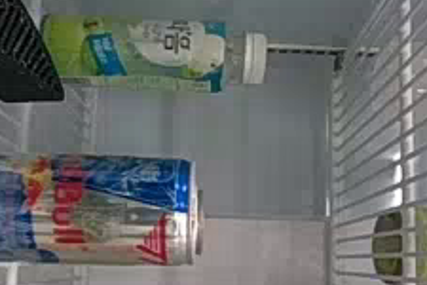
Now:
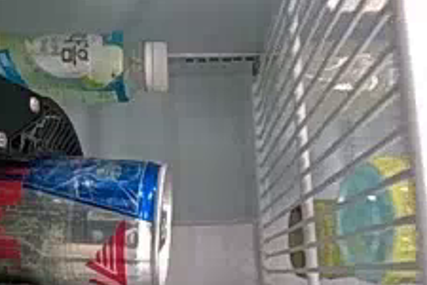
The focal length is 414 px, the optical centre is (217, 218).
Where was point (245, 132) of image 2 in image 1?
[321, 129]
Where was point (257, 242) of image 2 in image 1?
[327, 242]
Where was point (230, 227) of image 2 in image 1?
[299, 224]
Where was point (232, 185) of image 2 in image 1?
[303, 181]
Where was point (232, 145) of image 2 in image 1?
[306, 141]
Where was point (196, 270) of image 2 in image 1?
[262, 265]
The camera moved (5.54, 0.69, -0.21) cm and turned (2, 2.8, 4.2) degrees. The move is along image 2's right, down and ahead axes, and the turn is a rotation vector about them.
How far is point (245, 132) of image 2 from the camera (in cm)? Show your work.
Match in image 1: (321, 129)
Lens distortion: small
With the camera's turn undone = (321, 129) rotated by (-2, -2.8, -4.2) degrees = (293, 138)
Disparity in x = 293 − 245 = 48 px
Pixels from centre = 293 − 217 = 76 px
Depth = (focal length × move right − pixels from centre × move ahead) ÷ disparity = (414 × 5.54 − 76 × (-0.21)) ÷ 48 = (2293.56 − (-15.96)) ÷ 48 = 2309.52 ÷ 48 = 48.1 cm
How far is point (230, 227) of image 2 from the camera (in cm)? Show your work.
Match in image 1: (299, 224)
Lens distortion: small
With the camera's turn undone = (299, 224) rotated by (-2, -2.8, -4.2) degrees = (279, 233)
Disparity in x = 279 − 230 = 49 px
Pixels from centre = 279 − 217 = 62 px
Depth = (focal length × move right − pixels from centre × move ahead) ÷ disparity = (414 × 5.54 − 62 × (-0.21)) ÷ 49 = (2293.56 − (-13.02)) ÷ 49 = 2306.58 ÷ 49 = 47.1 cm
